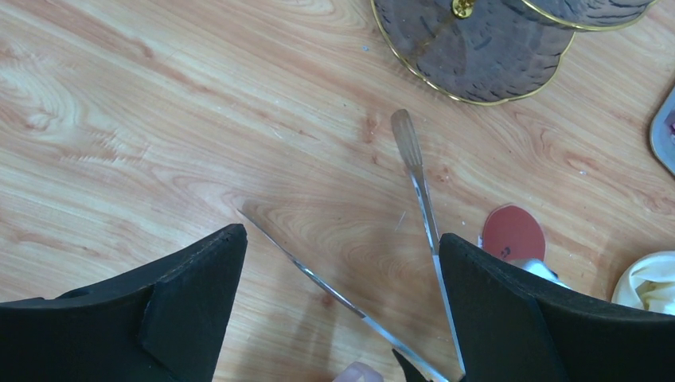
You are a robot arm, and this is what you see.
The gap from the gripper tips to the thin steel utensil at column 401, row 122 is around 23 cm.
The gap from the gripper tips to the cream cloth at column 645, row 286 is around 40 cm.
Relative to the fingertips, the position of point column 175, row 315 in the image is lower.
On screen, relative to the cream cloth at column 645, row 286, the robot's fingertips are higher.
